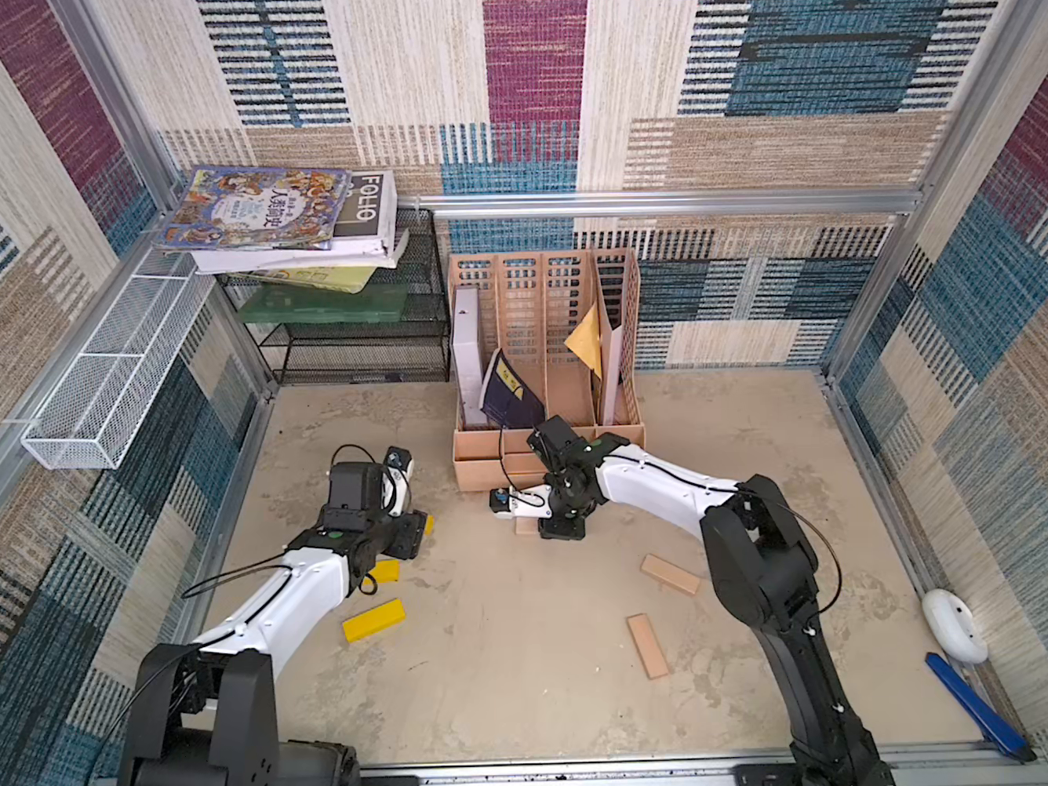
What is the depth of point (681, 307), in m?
1.163
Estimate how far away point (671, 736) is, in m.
0.808
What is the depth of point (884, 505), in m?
1.078
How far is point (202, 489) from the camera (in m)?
1.042
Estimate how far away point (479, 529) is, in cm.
101.0
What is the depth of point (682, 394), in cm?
120.4
